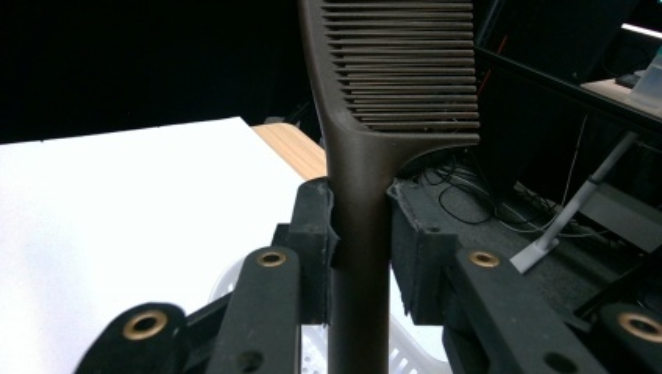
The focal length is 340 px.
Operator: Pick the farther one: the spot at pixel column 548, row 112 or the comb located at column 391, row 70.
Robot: spot at pixel column 548, row 112
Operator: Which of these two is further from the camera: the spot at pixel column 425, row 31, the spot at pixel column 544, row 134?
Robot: spot at pixel column 544, row 134
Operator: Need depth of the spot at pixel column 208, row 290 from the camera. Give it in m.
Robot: 0.277
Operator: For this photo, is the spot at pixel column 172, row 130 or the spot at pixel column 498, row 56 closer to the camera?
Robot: spot at pixel column 172, row 130
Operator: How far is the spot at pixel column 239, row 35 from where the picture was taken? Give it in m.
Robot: 1.078
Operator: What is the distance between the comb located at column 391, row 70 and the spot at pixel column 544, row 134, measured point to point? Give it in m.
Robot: 1.385
